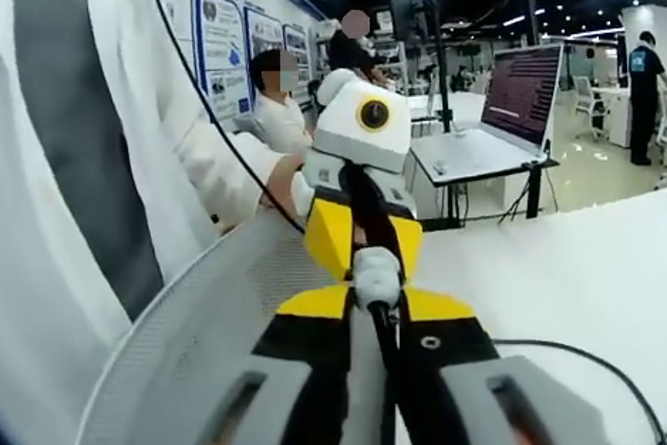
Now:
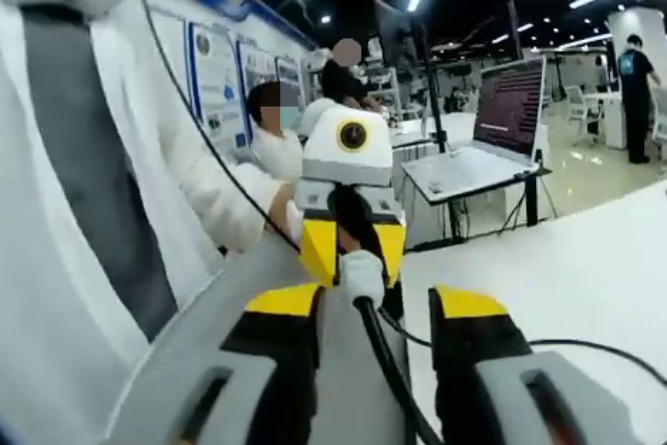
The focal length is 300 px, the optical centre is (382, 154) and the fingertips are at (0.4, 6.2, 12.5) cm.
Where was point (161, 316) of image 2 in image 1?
[146, 292]
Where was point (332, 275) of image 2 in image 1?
[345, 268]
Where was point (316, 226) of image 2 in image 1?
[330, 209]
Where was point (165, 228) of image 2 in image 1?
[154, 196]
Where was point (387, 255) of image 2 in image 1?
[404, 253]
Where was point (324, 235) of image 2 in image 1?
[340, 221]
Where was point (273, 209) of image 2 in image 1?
[272, 181]
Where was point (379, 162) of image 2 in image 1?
[396, 146]
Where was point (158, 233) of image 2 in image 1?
[146, 202]
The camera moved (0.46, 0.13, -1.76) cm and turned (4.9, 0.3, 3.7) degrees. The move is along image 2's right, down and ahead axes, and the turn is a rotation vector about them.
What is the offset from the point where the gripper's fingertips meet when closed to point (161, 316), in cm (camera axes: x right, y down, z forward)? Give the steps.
Match in image 1: (146, 292)
Lens distortion: too large to triangulate
Depth by eye: about 16.2 cm
Right of the camera: about -17.4 cm
Down from the camera: about 12.8 cm
From the fingertips = (right, down, depth) - fingertips = (-17.4, 12.8, 16.2) - (0.4, 6.2, 12.5) = (-17.8, 6.6, 3.7) cm
Is that point where the fingertips would close? no
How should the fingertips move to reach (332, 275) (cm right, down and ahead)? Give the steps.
Match in image 1: (345, 268)
Lens distortion: too large to triangulate
Depth by eye: about 13.3 cm
Right of the camera: about -2.4 cm
Down from the camera: about 5.7 cm
From the fingertips = (right, down, depth) - fingertips = (-2.4, 5.7, 13.3) - (0.4, 6.2, 12.5) = (-2.8, -0.5, 0.8) cm
Is that point where the fingertips would close? maybe
